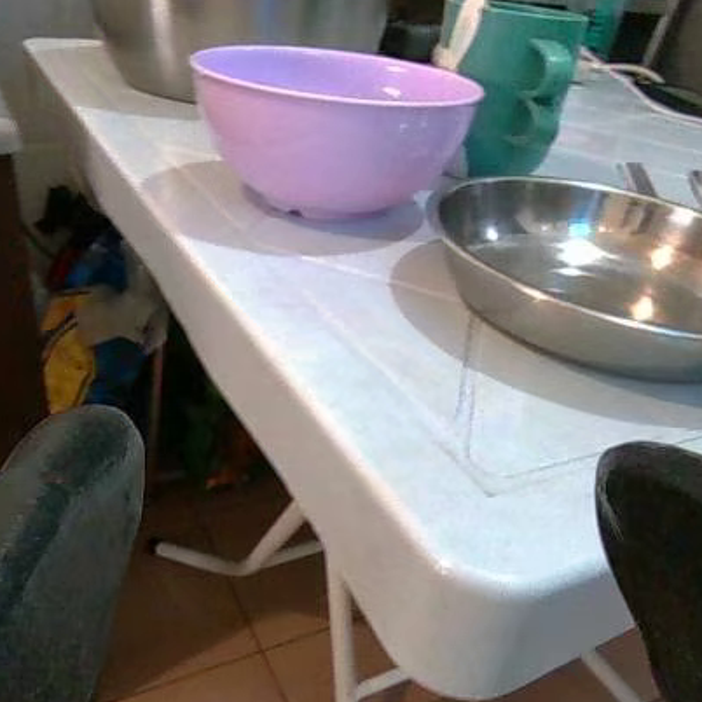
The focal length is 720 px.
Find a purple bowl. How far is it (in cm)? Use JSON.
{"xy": [334, 133], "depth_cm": 30.9}
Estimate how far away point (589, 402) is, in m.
0.247
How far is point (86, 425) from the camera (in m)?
0.088
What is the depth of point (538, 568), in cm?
17.8
